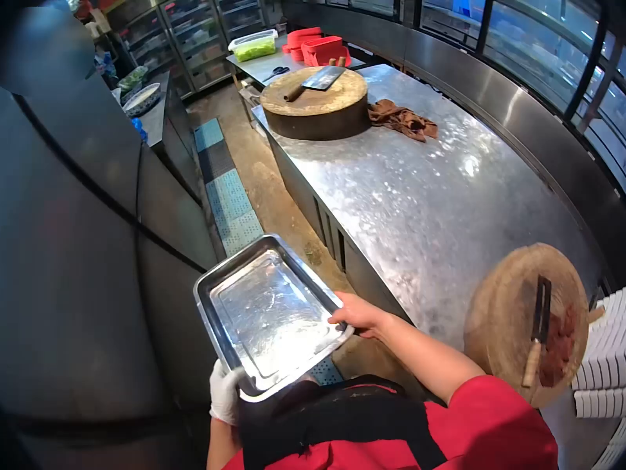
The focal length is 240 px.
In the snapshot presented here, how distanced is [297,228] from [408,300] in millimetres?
1043

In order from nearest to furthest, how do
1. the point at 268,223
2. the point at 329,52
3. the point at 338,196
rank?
the point at 338,196 → the point at 329,52 → the point at 268,223

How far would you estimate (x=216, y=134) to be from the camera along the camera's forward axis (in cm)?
201.0

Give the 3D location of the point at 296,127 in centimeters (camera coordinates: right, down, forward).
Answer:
(-5.6, -35.8, 75.1)

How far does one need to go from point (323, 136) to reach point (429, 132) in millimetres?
385

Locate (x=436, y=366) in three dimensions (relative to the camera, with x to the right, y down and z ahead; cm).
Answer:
(19.5, 21.1, 30.7)

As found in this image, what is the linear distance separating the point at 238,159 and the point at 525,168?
1899 mm

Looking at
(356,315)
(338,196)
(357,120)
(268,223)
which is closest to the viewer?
(356,315)

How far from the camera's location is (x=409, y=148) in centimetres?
72.0

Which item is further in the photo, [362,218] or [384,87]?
[384,87]

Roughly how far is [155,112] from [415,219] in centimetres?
162.0

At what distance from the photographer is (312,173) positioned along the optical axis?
0.723 meters

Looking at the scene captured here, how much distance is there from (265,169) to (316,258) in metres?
0.809

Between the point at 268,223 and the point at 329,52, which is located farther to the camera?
the point at 268,223

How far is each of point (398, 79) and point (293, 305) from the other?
1050mm

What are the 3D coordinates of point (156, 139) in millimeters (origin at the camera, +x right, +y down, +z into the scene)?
(-817, -494, 982)

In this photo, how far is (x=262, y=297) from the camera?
1.759ft

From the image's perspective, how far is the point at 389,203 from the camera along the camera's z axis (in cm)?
64.0

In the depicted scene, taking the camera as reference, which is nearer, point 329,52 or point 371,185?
point 371,185

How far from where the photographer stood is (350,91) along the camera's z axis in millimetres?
730

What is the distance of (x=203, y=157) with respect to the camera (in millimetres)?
1934

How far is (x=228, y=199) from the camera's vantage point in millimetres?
1672

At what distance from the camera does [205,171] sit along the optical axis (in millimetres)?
1837
